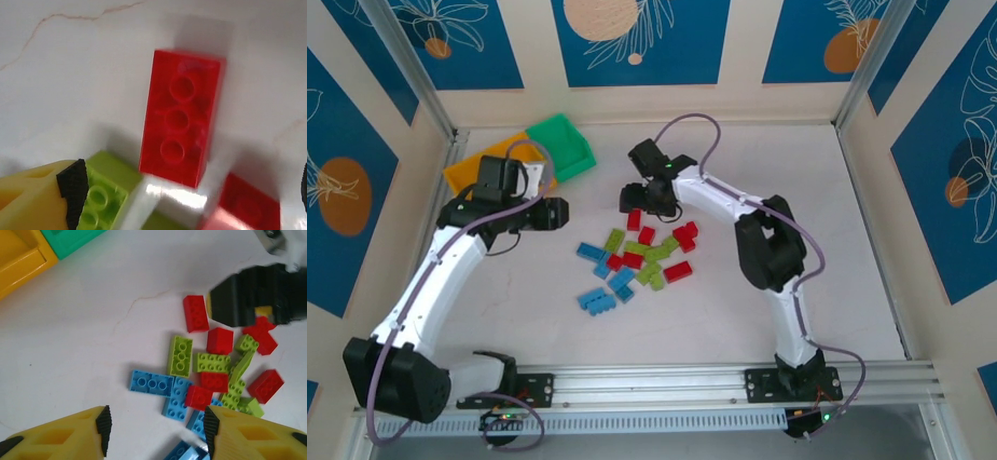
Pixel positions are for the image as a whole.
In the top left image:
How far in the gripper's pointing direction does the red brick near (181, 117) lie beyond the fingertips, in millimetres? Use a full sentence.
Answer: In the gripper's forward direction, the gap from the tips to the red brick near (181, 117) measures 42 millimetres.
